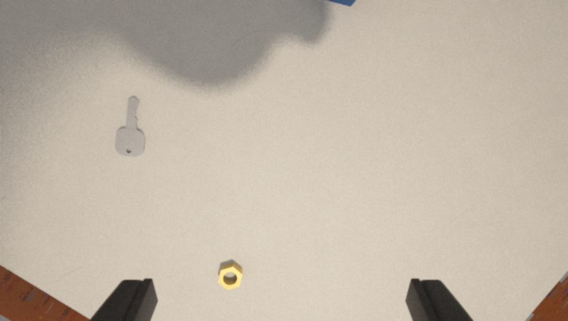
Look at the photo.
Operator: Say how far the spot at 103,55 is from the key at pixel 131,133. (Unit: mm)
Robot: 67
Operator: In this photo, does the nut at pixel 230,282 lie less than 400 mm from the point the shot was taken from? Yes or no?
Robot: yes
Operator: What's the depth of the key at pixel 131,133 in this frame in mm?
Robot: 278
Operator: Estimate how far from the lens the spot at 409,207 is. (Unit: mm)
Robot: 310
Operator: Please compare the spot at 103,55 and the spot at 471,227 and say which is nearer to the camera.
Robot: spot at 103,55
